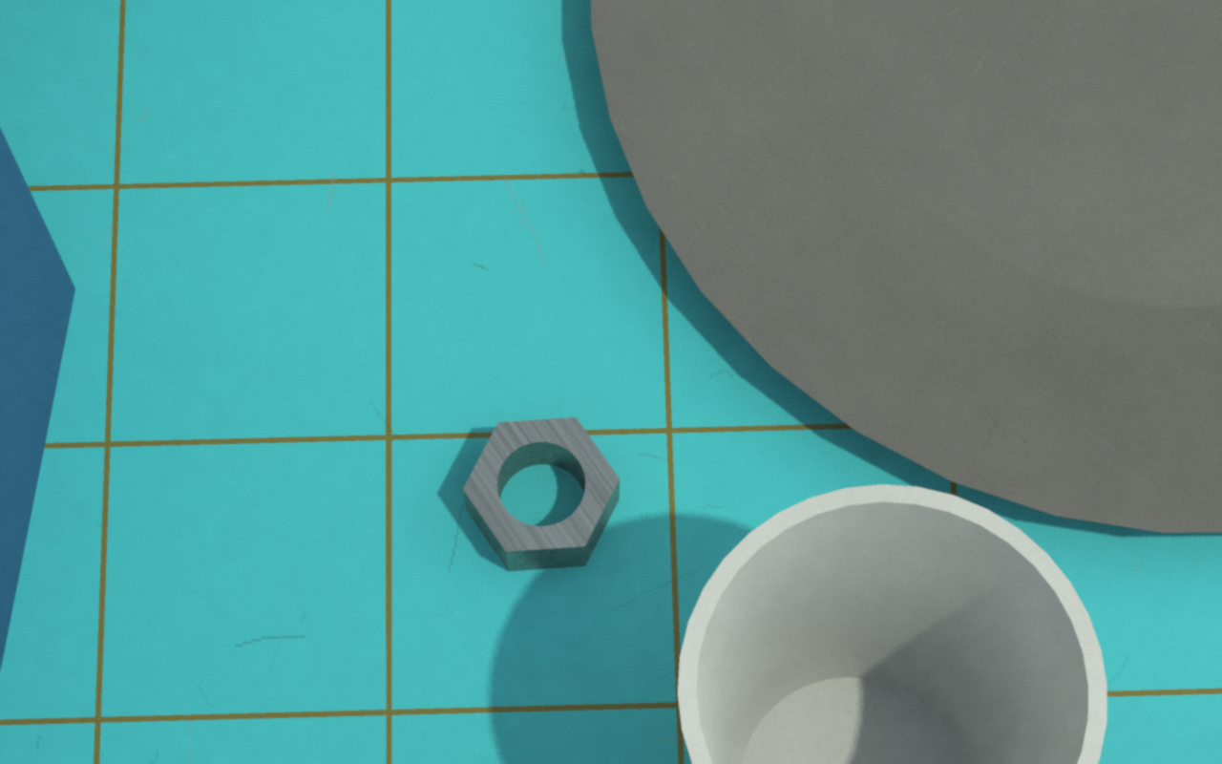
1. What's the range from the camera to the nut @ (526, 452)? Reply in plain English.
Looks like 54.6 centimetres.
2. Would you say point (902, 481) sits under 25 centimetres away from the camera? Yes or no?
no
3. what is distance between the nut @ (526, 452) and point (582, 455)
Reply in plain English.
My estimate is 1.2 centimetres.
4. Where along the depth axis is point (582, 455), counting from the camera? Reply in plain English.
Estimated at 54.1 centimetres.
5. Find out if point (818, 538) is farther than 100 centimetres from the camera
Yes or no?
no
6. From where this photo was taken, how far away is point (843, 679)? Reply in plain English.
Roughly 53.6 centimetres.
